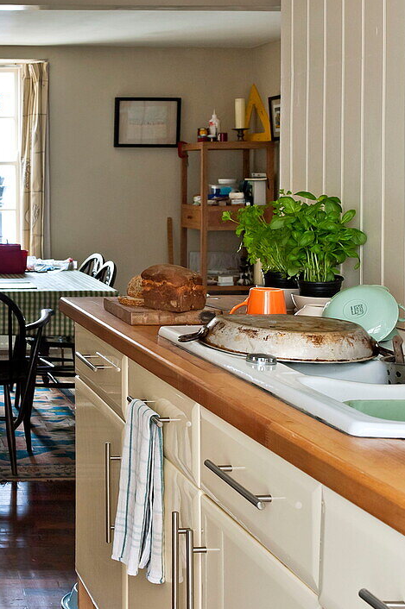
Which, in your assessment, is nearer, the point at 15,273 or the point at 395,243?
the point at 395,243

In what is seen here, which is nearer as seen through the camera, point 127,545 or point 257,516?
point 257,516

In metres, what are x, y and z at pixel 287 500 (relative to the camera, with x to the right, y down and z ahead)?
(0.12, 0.27, 1.35)

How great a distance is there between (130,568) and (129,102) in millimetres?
6022

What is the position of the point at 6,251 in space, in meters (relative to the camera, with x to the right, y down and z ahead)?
(-1.20, -0.32, 5.86)

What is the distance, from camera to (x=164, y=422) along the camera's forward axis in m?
1.98

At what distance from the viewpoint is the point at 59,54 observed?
7.56 m

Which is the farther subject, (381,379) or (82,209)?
(82,209)

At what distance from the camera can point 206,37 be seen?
7060 millimetres

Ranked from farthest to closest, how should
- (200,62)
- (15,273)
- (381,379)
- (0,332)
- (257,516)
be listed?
(200,62) > (15,273) > (0,332) > (381,379) > (257,516)

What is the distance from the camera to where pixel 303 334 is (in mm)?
1826

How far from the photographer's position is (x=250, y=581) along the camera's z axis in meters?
1.52

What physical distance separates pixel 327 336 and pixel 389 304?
378mm

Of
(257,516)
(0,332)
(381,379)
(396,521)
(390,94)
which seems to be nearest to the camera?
(396,521)

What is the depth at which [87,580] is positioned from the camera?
2.81 m

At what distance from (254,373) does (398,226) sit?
98 cm

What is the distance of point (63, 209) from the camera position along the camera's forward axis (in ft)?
25.3

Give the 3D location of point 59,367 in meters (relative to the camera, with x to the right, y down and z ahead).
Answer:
(-0.82, 0.36, 5.52)

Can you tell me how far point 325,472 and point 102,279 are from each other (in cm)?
481

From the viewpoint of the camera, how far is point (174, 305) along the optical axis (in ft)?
8.01

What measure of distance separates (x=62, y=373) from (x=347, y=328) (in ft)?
12.2

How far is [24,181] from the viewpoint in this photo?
7575 mm

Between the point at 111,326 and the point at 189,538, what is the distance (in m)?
0.72
